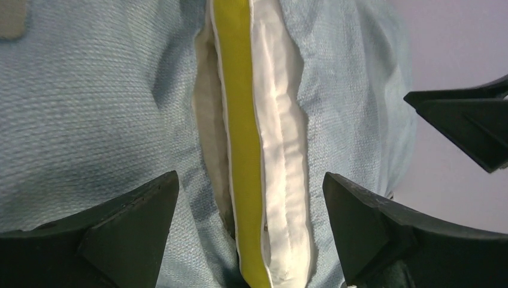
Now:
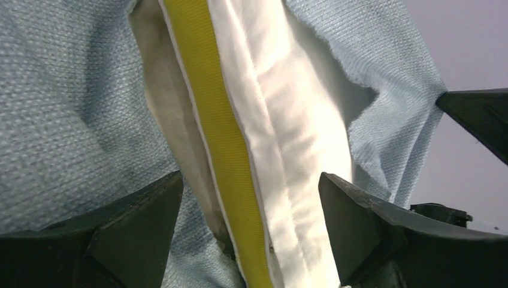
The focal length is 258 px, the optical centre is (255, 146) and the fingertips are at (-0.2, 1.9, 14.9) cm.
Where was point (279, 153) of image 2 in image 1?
[283, 154]
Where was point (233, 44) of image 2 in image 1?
[264, 71]
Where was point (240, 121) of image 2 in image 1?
[259, 126]
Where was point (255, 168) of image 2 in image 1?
[264, 163]
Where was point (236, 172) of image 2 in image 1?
[249, 164]
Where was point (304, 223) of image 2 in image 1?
[293, 211]
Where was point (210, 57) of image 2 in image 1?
[245, 77]
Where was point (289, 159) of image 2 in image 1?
[289, 160]
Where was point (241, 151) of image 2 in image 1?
[255, 149]
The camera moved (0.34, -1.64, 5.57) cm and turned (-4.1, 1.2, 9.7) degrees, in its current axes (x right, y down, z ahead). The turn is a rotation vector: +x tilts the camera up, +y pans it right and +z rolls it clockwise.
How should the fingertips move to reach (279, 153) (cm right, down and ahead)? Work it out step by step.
Match in image 1: (283, 154)
Lens distortion: small
Corrected for the turn = (283, 154) rotated by (4.1, -1.2, -9.7) degrees = (277, 131)
Shift in y = 131 - 153 = -22 px
Pixels from centre = 131 - 146 = -15 px
Depth = (focal length × move down - pixels from centre × move ahead) / shift = (258 × (-1.64) - (-15) × 5.57) / (-22) = (-423.12 - (-83.55)) / (-22) = -339.57 / (-22) = 15.4 cm
Right of the camera = (x - centre x) × depth / focal length = (279 - 255) × 15.4 / 258 = 1.4 cm
Down from the camera = (y - centre y) × depth / focal length = (153 - 146) × 15.4 / 258 = 0.4 cm
Offset = (right, down, depth) - fingertips = (1.4, 0.4, 15.4) - (-0.2, 1.9, 14.9) = (1.6, -1.5, 0.5) cm
Would the fingertips close on that exact spot? maybe
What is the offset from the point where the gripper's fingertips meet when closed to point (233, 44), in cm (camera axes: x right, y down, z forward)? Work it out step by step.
Match in image 1: (264, 71)
Lens distortion: small
Corrected for the turn = (264, 71) rotated by (4.1, -1.2, -9.7) degrees = (244, 51)
Shift in x = 244 - 233 = 11 px
Pixels from centre = 244 - 255 = -11 px
Depth = (focal length × move right - pixels from centre × move ahead) / shift = (258 × 0.34 - (-11) × 5.57) / 11 = (87.72 - (-61.27)) / 11 = 148.99 / 11 = 13.5 cm
Right of the camera = (x - centre x) × depth / focal length = (233 - 255) × 13.5 / 258 = -1.2 cm
Down from the camera = (y - centre y) × depth / focal length = (44 - 146) × 13.5 / 258 = -5.3 cm
Offset = (right, down, depth) - fingertips = (-1.2, -5.3, 13.5) - (-0.2, 1.9, 14.9) = (-1.0, -7.2, -1.4) cm
Would the fingertips close on that exact spot? no
